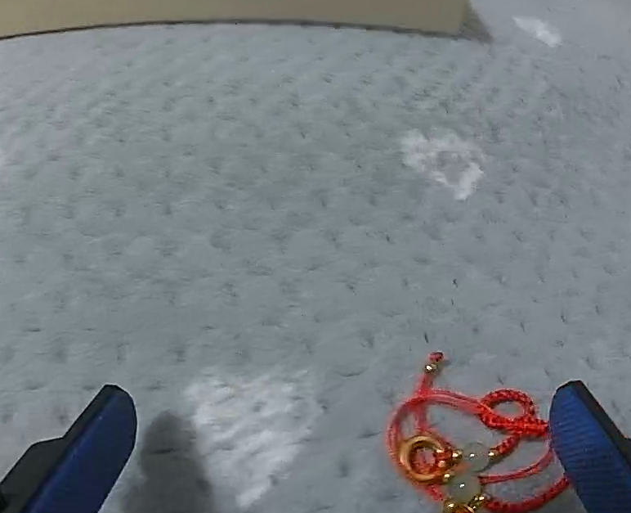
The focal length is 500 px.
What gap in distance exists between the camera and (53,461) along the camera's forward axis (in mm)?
76

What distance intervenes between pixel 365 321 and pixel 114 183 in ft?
0.332

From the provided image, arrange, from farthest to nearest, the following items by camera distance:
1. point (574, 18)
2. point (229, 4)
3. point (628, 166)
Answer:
point (574, 18)
point (229, 4)
point (628, 166)

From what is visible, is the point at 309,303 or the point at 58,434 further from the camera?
the point at 309,303

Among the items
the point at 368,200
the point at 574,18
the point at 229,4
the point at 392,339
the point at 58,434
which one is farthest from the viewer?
the point at 574,18

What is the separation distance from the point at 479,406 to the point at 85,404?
0.108m

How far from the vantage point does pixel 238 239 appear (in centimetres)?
16.2

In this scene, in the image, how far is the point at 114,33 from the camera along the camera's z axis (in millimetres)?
234

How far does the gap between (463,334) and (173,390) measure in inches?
3.39

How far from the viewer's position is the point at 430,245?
0.169 meters

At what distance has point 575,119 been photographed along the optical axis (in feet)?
0.759

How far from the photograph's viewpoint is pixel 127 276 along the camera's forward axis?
0.489ft

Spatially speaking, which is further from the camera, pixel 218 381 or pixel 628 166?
pixel 628 166

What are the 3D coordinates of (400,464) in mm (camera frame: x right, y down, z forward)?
(21, 53, 120)

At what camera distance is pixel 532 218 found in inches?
7.23

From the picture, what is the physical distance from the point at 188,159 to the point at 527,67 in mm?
198

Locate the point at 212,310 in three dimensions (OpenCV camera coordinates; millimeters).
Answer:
(-30, 16, 145)

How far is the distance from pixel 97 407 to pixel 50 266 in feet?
0.234

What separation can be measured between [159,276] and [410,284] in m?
0.078

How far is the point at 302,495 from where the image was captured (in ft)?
0.374

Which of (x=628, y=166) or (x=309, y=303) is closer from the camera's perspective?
(x=309, y=303)

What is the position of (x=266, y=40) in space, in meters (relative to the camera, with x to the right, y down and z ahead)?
(-0.025, -0.109, 0.239)

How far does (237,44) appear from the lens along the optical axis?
23.3cm
